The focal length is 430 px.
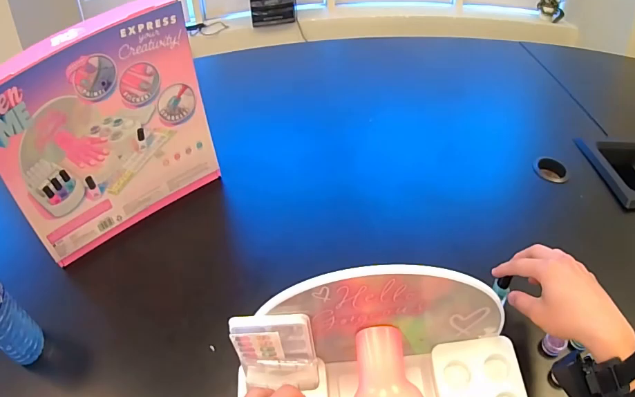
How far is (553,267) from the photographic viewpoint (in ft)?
1.172

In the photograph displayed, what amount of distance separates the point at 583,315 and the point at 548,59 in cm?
97.8

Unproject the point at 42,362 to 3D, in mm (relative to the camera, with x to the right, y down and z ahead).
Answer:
(-389, 203, 465)

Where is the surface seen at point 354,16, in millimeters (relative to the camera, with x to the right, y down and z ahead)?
(198, -1139, 2477)

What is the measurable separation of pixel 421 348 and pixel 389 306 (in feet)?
0.319

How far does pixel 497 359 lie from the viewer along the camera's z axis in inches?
15.02

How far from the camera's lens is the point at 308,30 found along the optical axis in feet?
7.909

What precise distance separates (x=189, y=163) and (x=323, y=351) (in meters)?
0.364

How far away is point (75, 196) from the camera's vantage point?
543 mm

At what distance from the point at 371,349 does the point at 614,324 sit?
0.750ft

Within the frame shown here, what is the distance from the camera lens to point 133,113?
54.4 cm

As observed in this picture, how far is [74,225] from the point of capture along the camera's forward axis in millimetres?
563

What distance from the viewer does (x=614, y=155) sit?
2.420 ft

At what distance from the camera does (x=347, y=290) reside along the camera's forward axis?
334mm

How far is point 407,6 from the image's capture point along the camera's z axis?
2.536 metres

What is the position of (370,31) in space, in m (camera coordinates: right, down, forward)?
(0.292, -1.010, 2.417)
